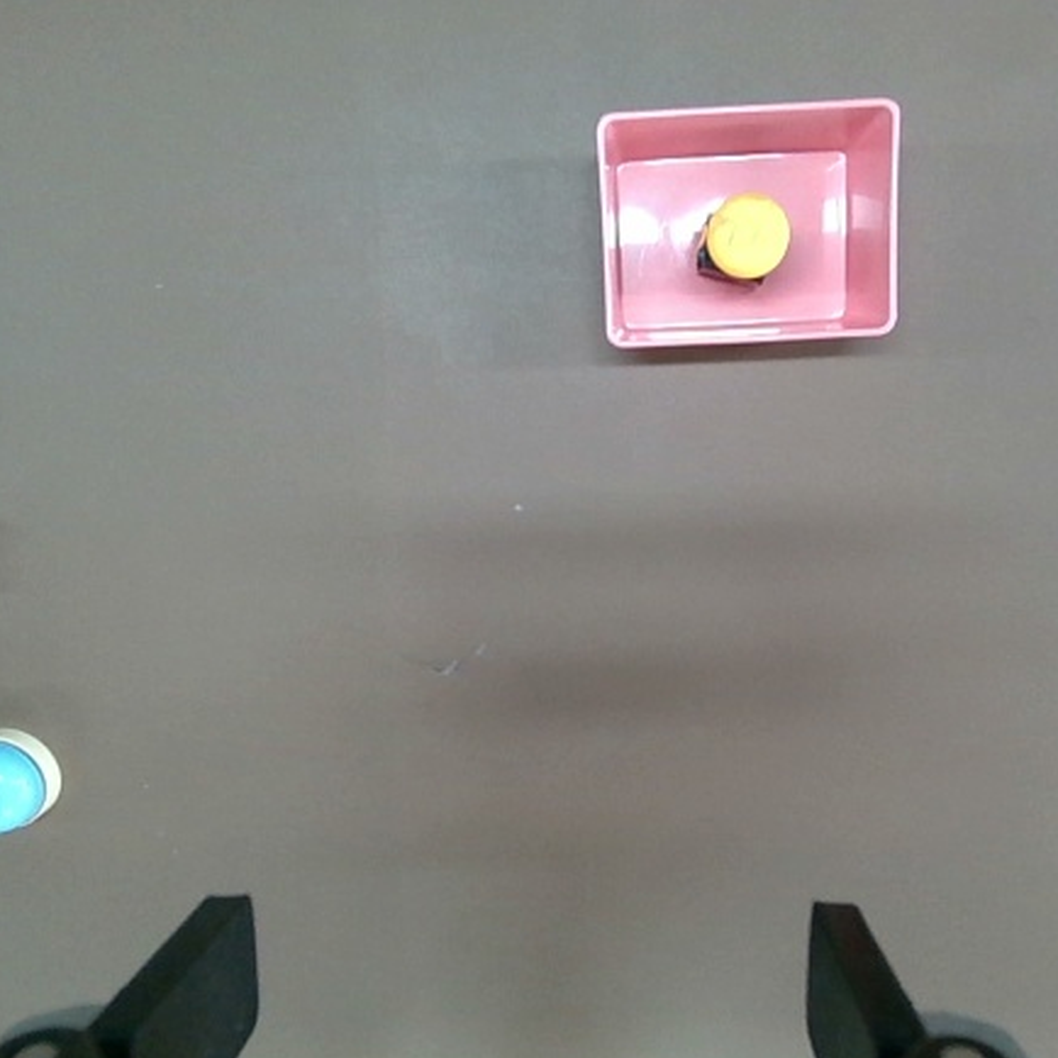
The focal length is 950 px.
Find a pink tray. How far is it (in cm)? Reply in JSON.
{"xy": [822, 154], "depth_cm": 51.2}
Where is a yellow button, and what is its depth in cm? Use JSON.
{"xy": [747, 232], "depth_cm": 44.6}
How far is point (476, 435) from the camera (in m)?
0.55
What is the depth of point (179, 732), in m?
0.59
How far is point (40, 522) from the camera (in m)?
0.56
